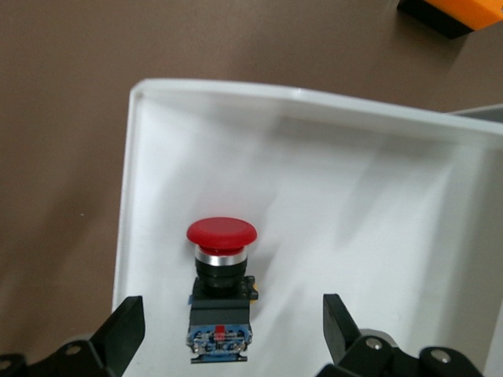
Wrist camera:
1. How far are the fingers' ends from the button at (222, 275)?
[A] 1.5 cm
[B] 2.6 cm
A
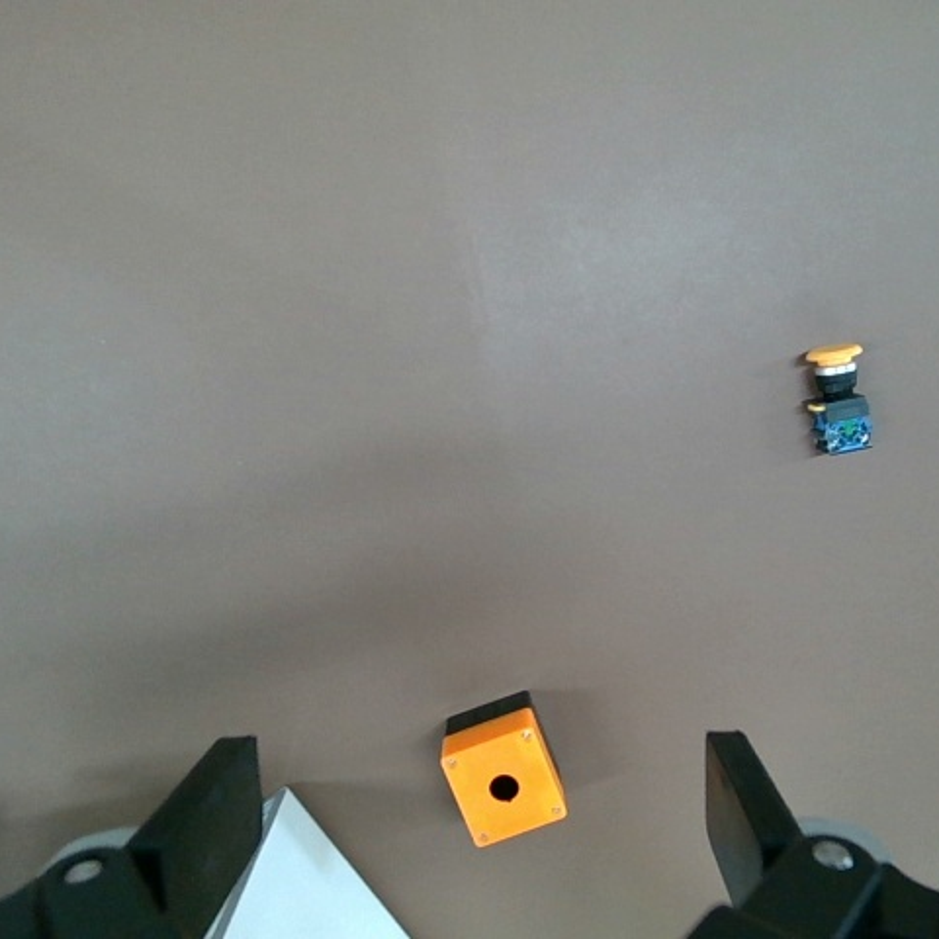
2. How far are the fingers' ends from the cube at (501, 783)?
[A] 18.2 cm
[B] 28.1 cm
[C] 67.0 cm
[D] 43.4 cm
D
